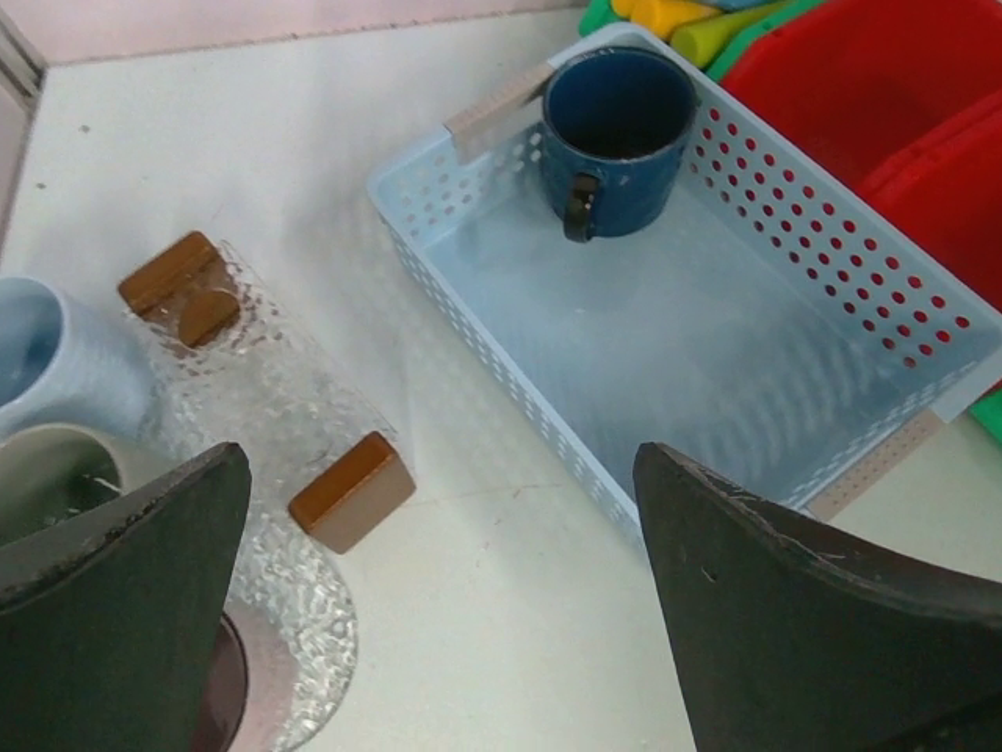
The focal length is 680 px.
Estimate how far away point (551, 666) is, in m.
0.36
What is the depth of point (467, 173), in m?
0.44
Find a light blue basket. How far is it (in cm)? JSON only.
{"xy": [756, 336], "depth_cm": 42.1}
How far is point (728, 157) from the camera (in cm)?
41.7
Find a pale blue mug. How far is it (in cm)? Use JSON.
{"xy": [19, 364], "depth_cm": 43.7}
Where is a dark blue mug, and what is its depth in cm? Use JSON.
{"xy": [619, 97], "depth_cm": 43.4}
